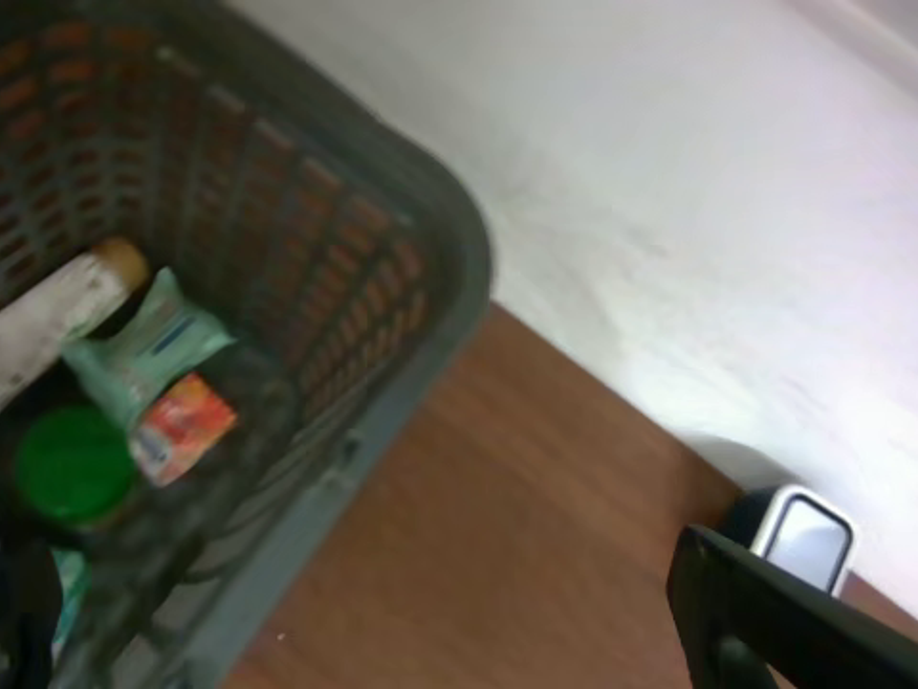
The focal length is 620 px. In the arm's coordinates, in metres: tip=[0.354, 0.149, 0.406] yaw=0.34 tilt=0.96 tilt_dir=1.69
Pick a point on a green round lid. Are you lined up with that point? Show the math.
Green round lid: pixel (75, 471)
Going straight down, the gripper lands at: (244, 616)
Error right in the picture ≈ -0.089 m
Error up in the picture ≈ 0.085 m
Picture right, in the arm's axes = (cos(yaw), sin(yaw)) = (cos(0.34), sin(0.34)) = (0.943, 0.333)
Picture up, in the arm's axes = (-sin(yaw), cos(yaw)) = (-0.333, 0.943)
Move = error right × picture right + error up × picture up = -0.089 × (0.943, 0.333) + 0.085 × (-0.333, 0.943) = (-0.112, 0.051) m
Target = tip + move = (0.354, 0.149) + (-0.112, 0.051) = (0.242, 0.200) m
Length of the move = √((-0.112)² + 0.051²) = 0.123 m
Lined up (within 0.02 m)? 0.123 ≥ 0.02, so no
